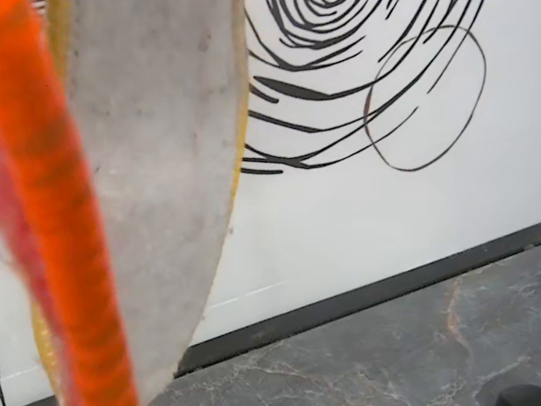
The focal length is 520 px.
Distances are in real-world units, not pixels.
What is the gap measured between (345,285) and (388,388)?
125mm

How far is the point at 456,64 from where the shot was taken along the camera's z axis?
0.492 meters

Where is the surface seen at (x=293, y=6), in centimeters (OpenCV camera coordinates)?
(1.2, -13.3, 38.9)

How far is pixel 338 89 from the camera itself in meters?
0.442

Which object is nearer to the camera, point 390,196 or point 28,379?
point 28,379

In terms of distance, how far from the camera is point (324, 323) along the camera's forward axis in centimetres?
44.8

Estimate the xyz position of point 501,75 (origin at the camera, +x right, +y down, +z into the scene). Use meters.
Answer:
(0.189, -0.104, 0.520)

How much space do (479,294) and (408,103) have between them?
15.6 centimetres

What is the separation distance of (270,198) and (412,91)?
0.147m

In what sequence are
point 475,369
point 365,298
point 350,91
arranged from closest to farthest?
point 475,369 < point 350,91 < point 365,298

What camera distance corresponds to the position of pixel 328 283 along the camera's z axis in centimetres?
50.0

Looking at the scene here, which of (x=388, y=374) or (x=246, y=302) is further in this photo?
(x=246, y=302)

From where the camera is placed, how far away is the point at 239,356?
41.2cm

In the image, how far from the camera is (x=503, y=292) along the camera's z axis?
48.3cm

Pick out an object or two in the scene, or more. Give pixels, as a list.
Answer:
- grey felt insole (153, 12)
- fuzzy orange insole (8, 66)

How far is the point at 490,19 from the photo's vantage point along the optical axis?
490 millimetres

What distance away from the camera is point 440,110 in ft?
1.651

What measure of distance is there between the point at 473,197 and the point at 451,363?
18.2 centimetres
